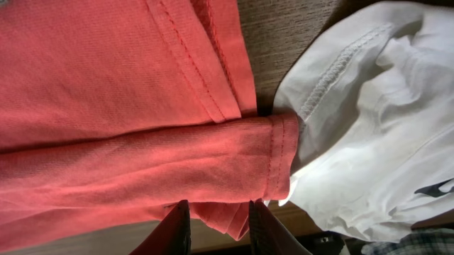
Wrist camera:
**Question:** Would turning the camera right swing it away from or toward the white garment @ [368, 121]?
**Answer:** toward

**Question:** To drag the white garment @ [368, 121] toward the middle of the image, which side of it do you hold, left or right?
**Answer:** left

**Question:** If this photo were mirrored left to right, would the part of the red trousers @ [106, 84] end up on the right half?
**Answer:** yes

